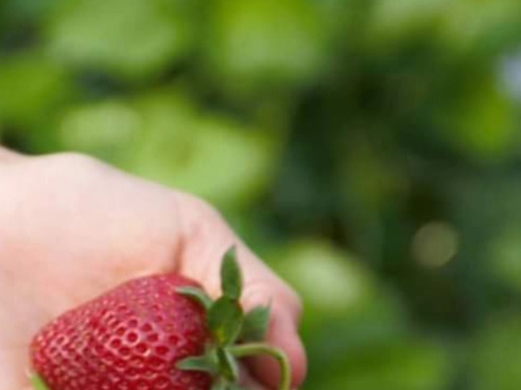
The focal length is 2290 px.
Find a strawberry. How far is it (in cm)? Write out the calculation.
Position in the image: (157, 359)
Edges: (33, 366), (281, 354)
Span in the image = √((281 - 33)² + (366 - 354)²) = 248 px
Physical span ≈ 6.6 cm
Depth = focal length · physical span / span in the image = 2290 · 6.6 / 248 = 60.9 cm
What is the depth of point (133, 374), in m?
0.606
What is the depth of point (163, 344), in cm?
60.2
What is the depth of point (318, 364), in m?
0.840
